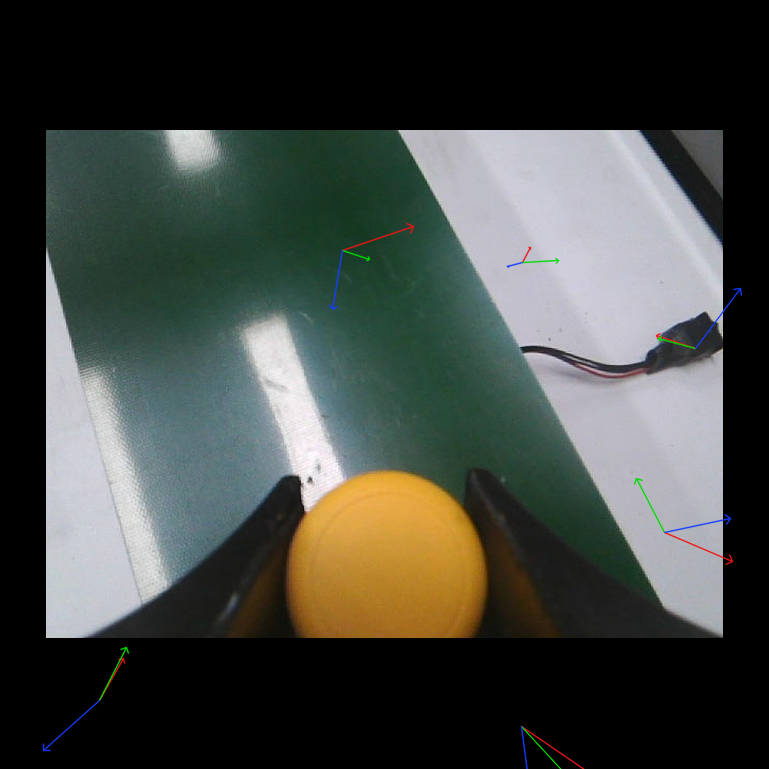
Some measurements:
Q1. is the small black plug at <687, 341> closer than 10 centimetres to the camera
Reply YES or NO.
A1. NO

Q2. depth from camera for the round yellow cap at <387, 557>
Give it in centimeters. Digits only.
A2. 9.2

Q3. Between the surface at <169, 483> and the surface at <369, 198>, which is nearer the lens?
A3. surface at <169, 483>

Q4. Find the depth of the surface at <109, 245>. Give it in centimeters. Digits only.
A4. 19.9

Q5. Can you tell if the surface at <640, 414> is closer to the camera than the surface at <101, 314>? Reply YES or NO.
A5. NO

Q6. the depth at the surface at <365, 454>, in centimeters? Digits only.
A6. 17.7

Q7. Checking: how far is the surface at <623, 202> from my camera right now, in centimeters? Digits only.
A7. 30.7

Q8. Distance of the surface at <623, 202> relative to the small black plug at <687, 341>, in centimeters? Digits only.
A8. 9.4

